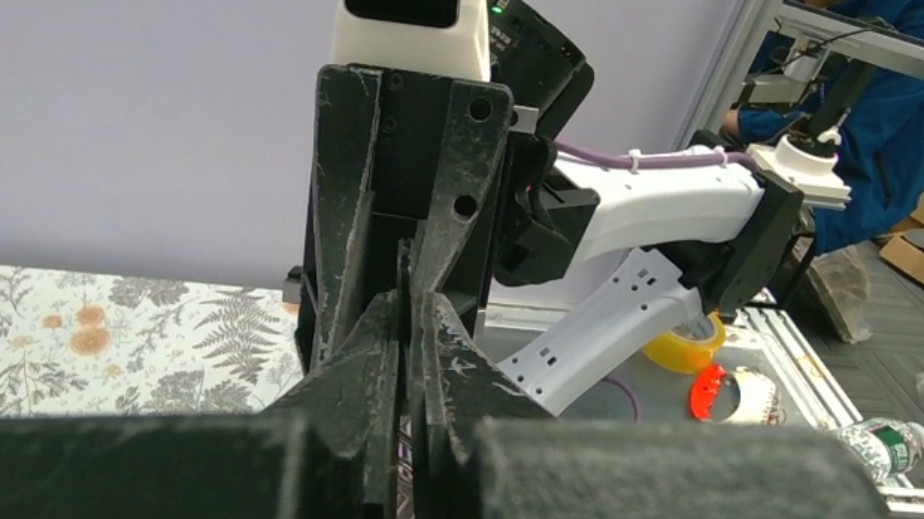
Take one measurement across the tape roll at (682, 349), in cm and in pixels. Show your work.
Physical span ≈ 9.9 cm
Edges: (657, 363), (725, 333)
Span in the image = √((725 − 657)² + (363 − 333)²) = 74 px
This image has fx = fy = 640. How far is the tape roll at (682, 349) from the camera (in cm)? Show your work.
Depth = focal length × physical span ÷ span in the image = 640 × 9.9 ÷ 74 = 85.6 cm
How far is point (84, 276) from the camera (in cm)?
78.0
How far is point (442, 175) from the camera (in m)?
0.208
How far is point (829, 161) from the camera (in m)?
1.263
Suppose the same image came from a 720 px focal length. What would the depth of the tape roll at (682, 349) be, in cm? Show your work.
Depth = focal length × physical span ÷ span in the image = 720 × 9.9 ÷ 74 = 96.3 cm
